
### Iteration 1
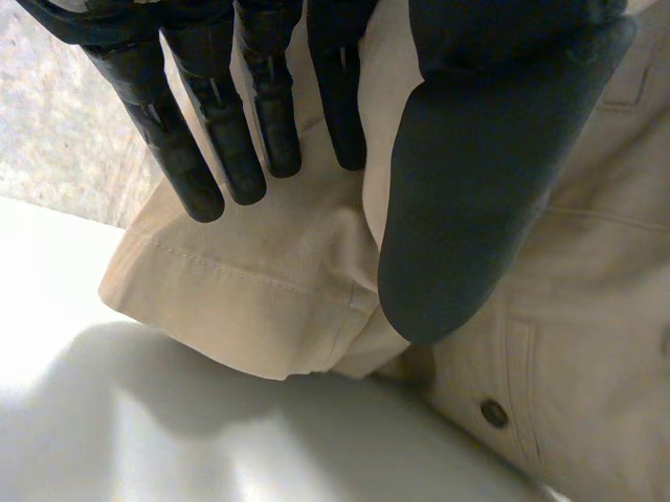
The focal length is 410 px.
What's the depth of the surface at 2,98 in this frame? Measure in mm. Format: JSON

{"answer_mm": 487}

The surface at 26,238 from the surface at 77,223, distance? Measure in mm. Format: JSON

{"answer_mm": 158}

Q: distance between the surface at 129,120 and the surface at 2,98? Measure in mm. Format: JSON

{"answer_mm": 135}

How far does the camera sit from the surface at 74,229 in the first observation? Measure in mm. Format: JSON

{"answer_mm": 463}

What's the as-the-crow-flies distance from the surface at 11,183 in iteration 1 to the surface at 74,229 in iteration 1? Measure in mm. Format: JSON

{"answer_mm": 133}


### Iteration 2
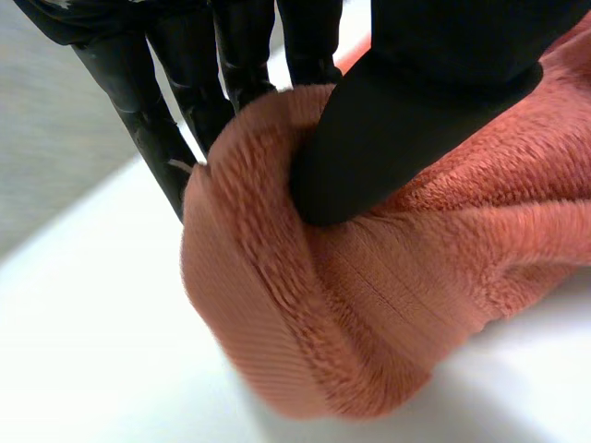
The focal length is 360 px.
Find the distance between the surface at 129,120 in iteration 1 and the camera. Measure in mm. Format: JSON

{"answer_mm": 552}

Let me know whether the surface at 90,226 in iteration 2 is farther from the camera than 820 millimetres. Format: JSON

{"answer": false}

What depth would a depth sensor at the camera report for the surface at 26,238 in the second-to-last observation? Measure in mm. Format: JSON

{"answer_mm": 358}

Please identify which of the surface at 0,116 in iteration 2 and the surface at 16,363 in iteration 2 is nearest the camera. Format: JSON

{"answer": "surface at 16,363 in iteration 2"}

